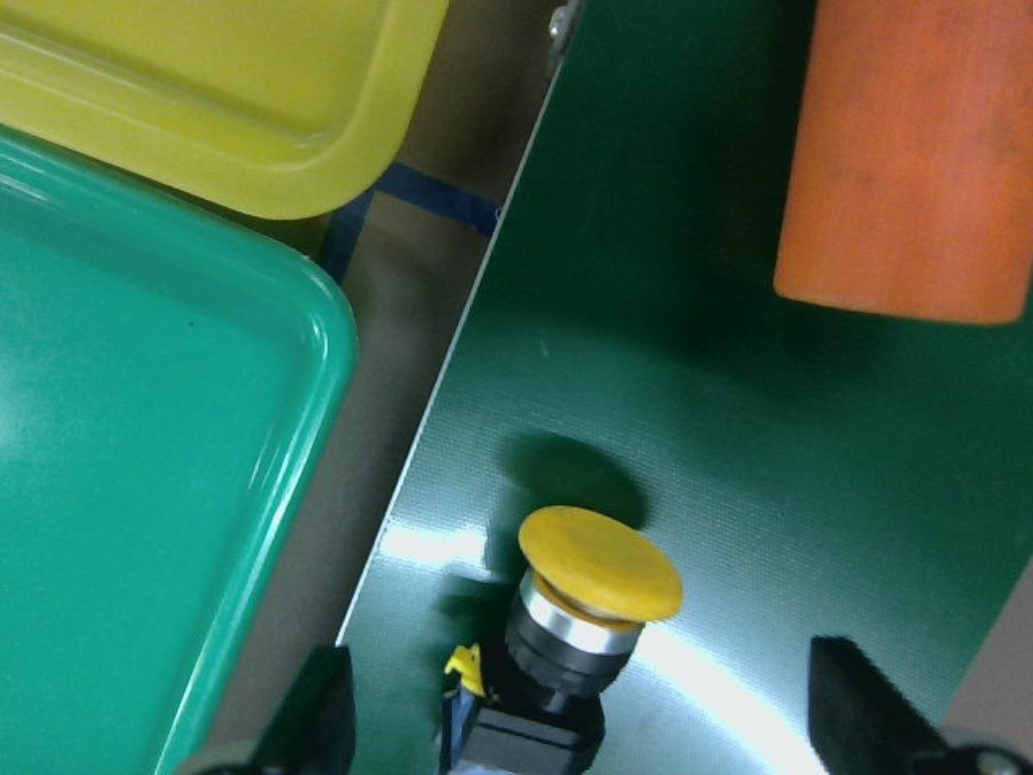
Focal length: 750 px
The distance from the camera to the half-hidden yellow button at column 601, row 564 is 16.1 cm.
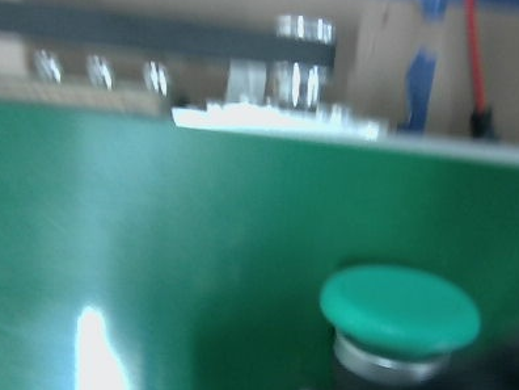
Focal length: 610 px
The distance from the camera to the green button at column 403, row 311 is 15.9 cm.
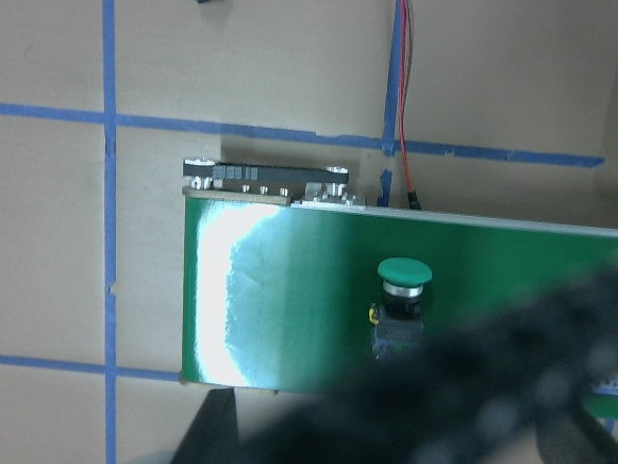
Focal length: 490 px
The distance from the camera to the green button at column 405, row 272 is 35.4 cm.
